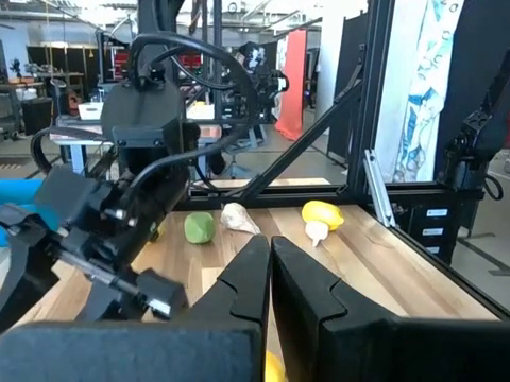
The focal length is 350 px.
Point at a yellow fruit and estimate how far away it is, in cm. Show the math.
Location: (319, 211)
Endpoints: (303, 207), (344, 222)
Apparent size = √((344 - 303)² + (222 - 207)²) = 44 px
Physical size ≈ 6.8 cm
Distance = focal length × physical size / apparent size = 350 × 6.8 / 44 = 54.1 cm
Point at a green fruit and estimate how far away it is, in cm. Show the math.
Location: (199, 223)
Endpoints: (184, 228), (215, 228)
Apparent size = 215 - 184 = 31 px
Physical size ≈ 4.5 cm
Distance = focal length × physical size / apparent size = 350 × 4.5 / 31 = 50.8 cm
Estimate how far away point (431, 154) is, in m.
2.529
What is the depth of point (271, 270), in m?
0.086
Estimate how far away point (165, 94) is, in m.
0.279
